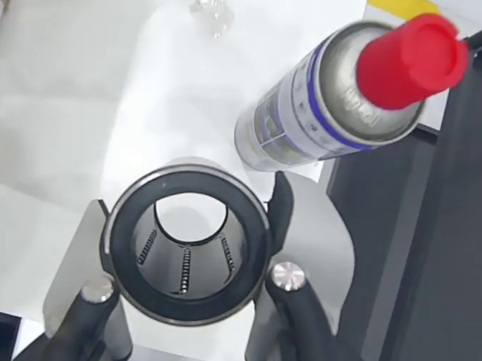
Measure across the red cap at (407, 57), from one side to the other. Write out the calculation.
Physical size ≈ 3.1 cm
Edges: (393, 29), (428, 98)
Size in pixels = √((428 − 393)² + (98 − 29)²) = 77 px
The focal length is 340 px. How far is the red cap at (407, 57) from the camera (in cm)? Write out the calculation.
Distance = focal length × physical size ÷ size in pixels = 340 × 3.1 ÷ 77 = 13.7 cm
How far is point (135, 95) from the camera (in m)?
0.310
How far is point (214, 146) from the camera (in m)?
0.318
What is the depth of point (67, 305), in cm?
8.8
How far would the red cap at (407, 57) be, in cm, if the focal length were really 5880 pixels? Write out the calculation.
Distance = focal length × physical size ÷ size in pixels = 5880 × 3.1 ÷ 77 = 236.7 cm
